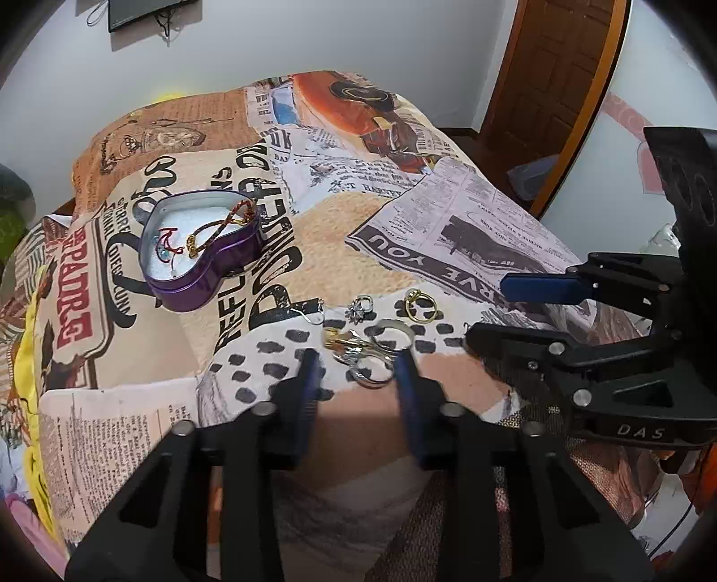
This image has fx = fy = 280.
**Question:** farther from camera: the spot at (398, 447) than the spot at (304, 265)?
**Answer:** nope

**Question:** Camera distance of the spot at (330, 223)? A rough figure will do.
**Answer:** 19 centimetres

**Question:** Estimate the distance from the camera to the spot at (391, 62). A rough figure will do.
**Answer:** 114 centimetres

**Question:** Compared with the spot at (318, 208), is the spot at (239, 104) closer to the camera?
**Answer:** nope

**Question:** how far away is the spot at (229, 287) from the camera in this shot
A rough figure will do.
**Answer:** 18 centimetres

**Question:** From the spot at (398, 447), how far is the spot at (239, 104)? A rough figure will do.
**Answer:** 70 centimetres

